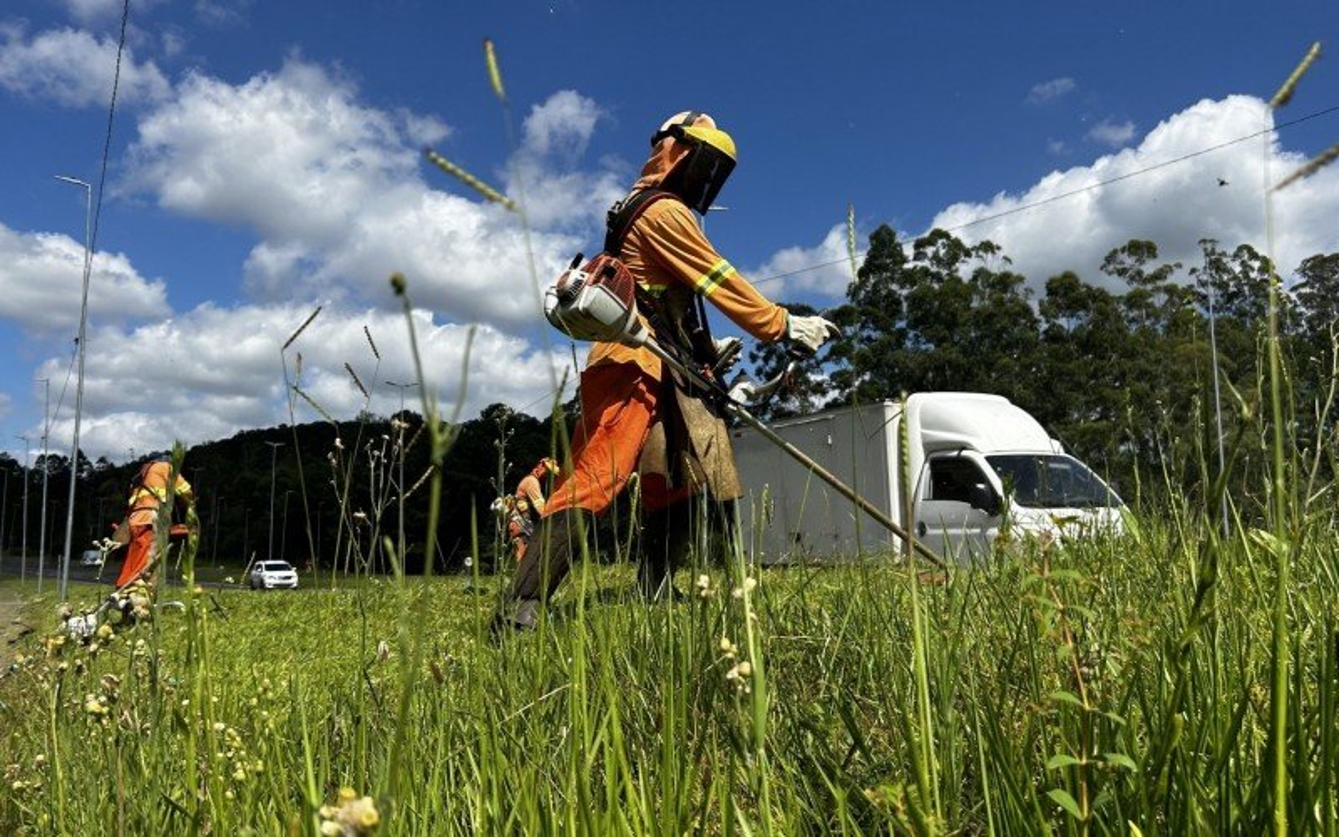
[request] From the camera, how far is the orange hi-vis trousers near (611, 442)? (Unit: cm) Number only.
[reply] 464
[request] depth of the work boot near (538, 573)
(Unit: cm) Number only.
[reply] 461
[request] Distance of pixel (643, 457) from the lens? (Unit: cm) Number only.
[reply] 490
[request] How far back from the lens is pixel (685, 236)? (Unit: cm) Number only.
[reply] 501
